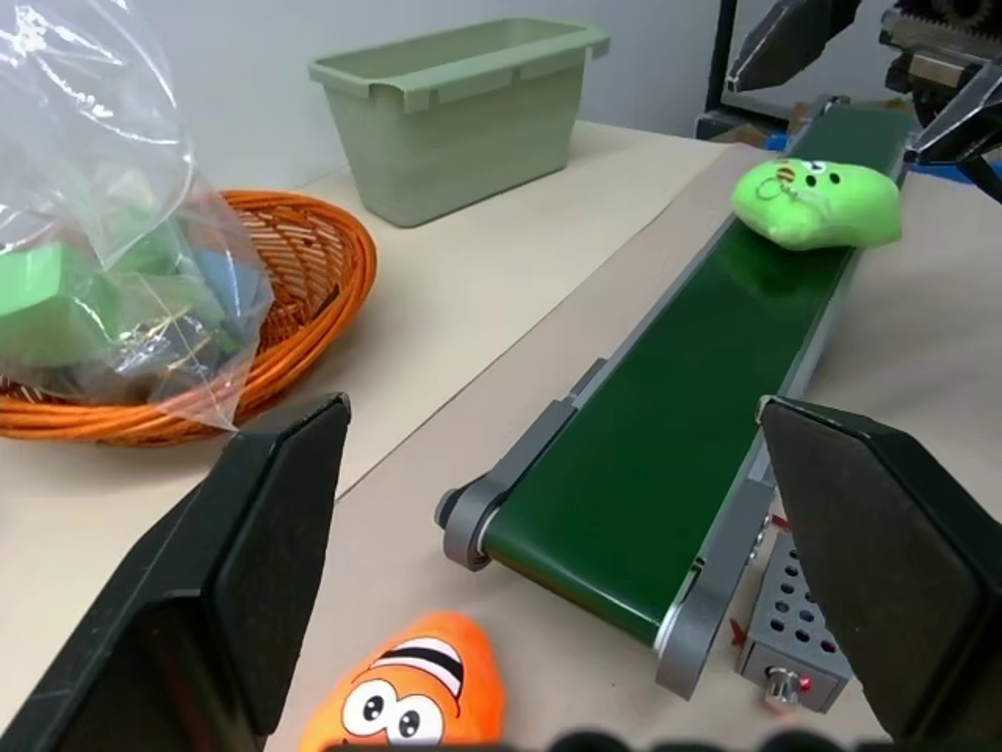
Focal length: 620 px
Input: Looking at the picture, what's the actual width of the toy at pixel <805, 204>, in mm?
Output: Approximately 46 millimetres.
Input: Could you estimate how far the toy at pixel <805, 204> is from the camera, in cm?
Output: Approximately 32.1 centimetres.
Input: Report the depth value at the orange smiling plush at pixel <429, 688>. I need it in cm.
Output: Approximately 22.4 centimetres.
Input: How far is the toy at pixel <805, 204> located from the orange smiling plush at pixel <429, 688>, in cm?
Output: Approximately 29.2 centimetres.
